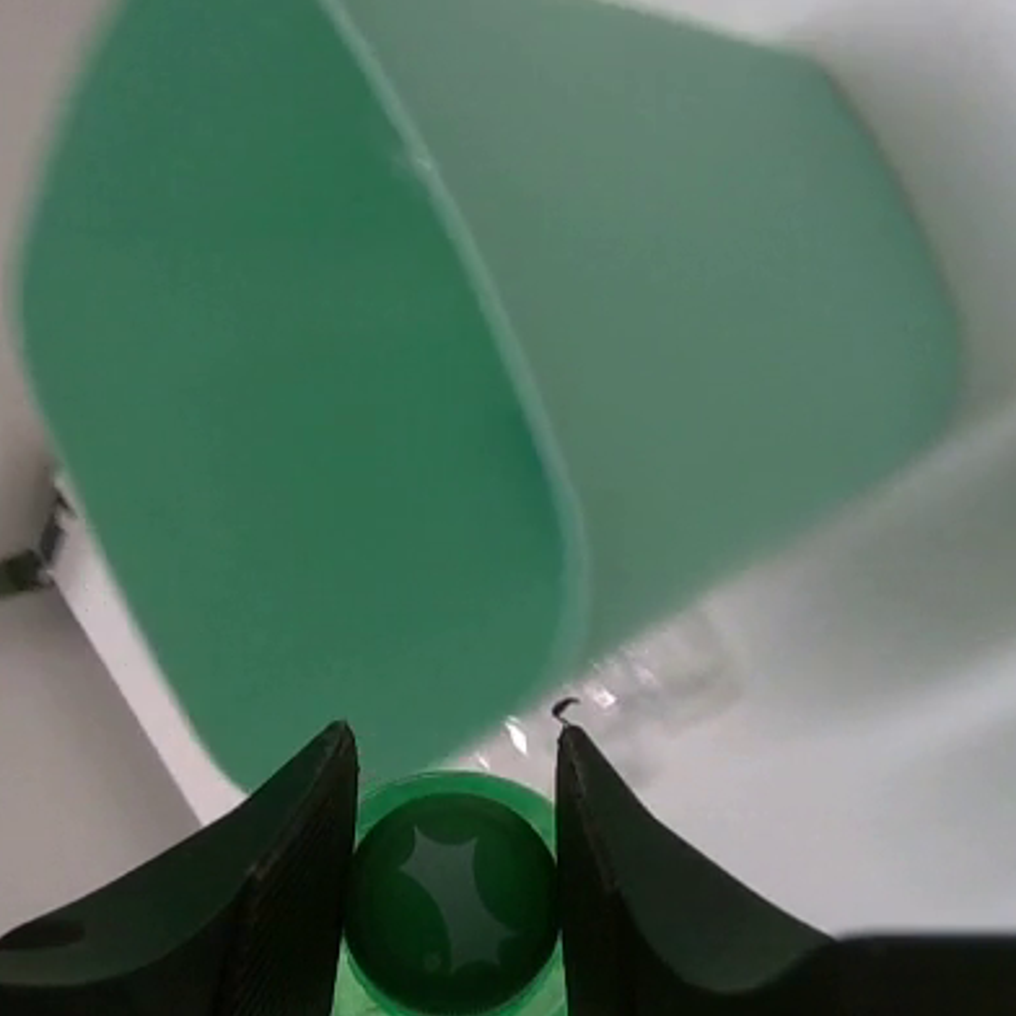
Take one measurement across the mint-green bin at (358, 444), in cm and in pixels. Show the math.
True span ≈ 30.8 cm
Edge pixels: (77, 486), (831, 83)
Apparent span = √((831 − 77)² + (486 − 83)²) = 855 px
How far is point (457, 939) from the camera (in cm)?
12.9
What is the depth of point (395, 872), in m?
0.132
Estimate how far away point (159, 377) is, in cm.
35.9
